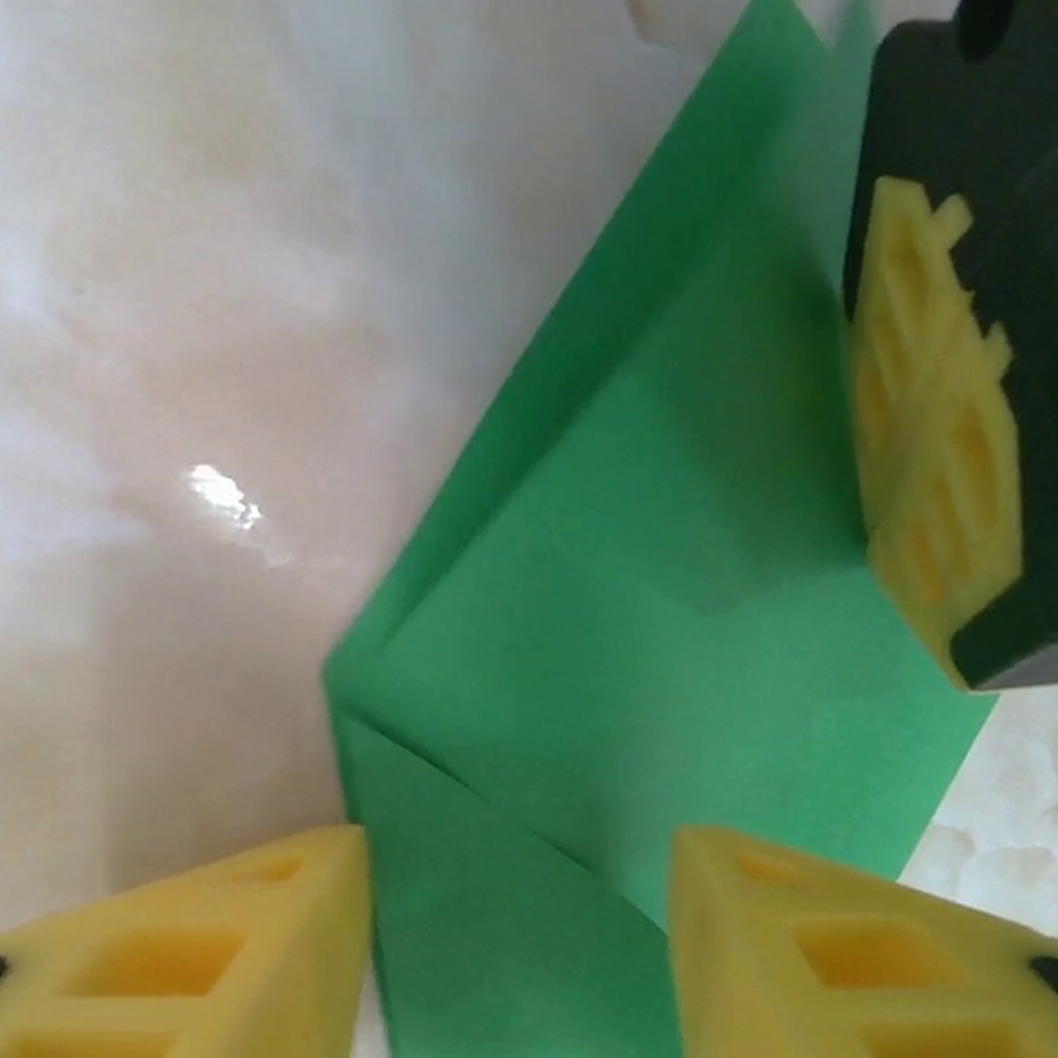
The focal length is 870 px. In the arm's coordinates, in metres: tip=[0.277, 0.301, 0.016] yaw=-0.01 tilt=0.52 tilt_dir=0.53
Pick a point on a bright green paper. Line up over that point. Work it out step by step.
Bright green paper: pixel (631, 633)
Going straight down, the gripper lands at: (488, 827)
Gap right in the image ≈ 0.019 m
Gap up in the image ≈ 0.021 m
Image right, in the arm's axes = (cos(yaw), sin(yaw)) = (cos(-0.01), sin(-0.01)) = (1.000, -0.010)
Image up, in the arm's axes = (-sin(yaw), cos(yaw)) = (0.010, 1.000)
Move = gap right × image right + gap up × image up = 0.019 × (1.000, -0.010) + 0.021 × (0.010, 1.000) = (0.019, 0.021) m
Goal = tip + move = (0.277, 0.301) + (0.019, 0.021) = (0.296, 0.322) m
Distance to move = √(0.019² + 0.021²) = 0.028 m
Lined up before moving (within 0.02 m)? 0.028 ≥ 0.02, so no
